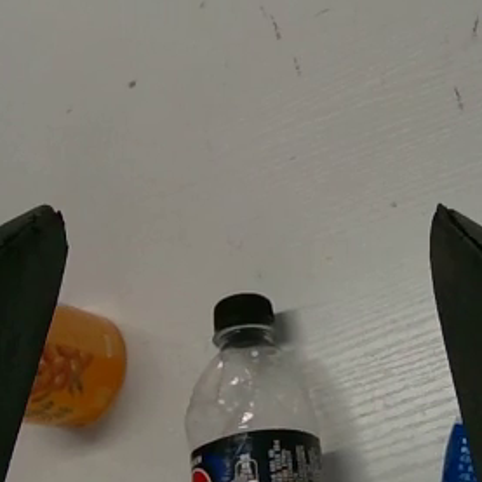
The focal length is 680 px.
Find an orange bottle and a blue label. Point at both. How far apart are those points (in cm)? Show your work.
Orange bottle: pixel (84, 364), depth ~ 35.2 cm
Blue label: pixel (253, 479), depth ~ 26.7 cm
Offset in the image plane ~ 9.2 cm
Depth offset = 35.2 - 26.7 = 8.5 cm
Total distance = sqrt(offset in the image plane**2 + depth offset**2) = sqrt(9.2**2 + 8.5**2) = 12.5 cm
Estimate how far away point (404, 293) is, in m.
0.327
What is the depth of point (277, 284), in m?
0.360
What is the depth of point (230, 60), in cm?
44.3
